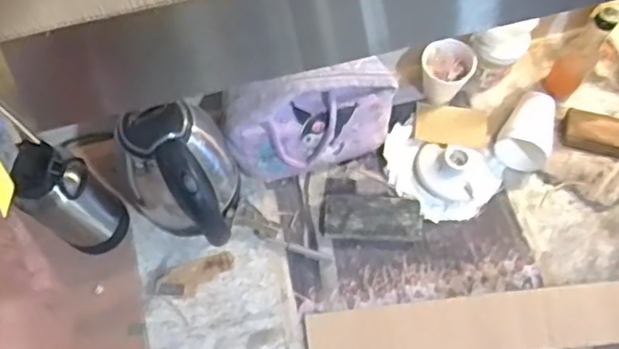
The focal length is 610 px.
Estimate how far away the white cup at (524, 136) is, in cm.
90.9
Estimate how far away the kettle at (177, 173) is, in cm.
82.8
